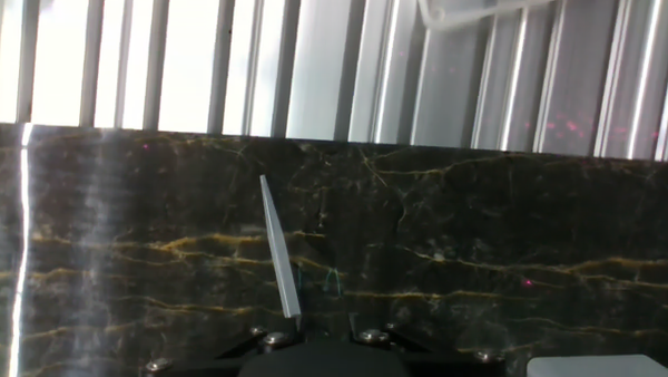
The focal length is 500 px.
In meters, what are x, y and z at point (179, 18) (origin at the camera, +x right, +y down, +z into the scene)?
(-0.095, -0.105, 0.311)

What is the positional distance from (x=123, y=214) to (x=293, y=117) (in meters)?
0.125

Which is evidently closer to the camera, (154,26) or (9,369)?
(154,26)

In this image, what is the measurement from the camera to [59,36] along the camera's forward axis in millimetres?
312

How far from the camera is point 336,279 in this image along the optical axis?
0.326m

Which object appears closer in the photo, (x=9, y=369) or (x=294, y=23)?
(x=294, y=23)

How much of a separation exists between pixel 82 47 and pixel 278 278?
0.618ft

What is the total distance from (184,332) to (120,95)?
0.157 m

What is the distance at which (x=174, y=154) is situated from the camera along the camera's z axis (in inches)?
12.54

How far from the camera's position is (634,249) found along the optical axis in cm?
32.4

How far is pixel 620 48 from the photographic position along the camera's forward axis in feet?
1.030

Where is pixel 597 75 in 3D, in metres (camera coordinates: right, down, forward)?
(0.164, -0.071, 0.315)

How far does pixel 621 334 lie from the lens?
0.329m

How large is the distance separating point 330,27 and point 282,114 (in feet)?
0.201

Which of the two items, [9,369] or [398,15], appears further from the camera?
[9,369]

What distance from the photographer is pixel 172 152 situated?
318 millimetres

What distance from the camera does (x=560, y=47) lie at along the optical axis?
0.314 m

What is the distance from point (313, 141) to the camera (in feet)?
1.043

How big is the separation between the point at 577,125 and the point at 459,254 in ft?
0.360

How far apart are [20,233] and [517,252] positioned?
1.044 feet

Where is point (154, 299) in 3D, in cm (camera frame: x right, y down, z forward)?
(-11.6, 7.2, 32.7)
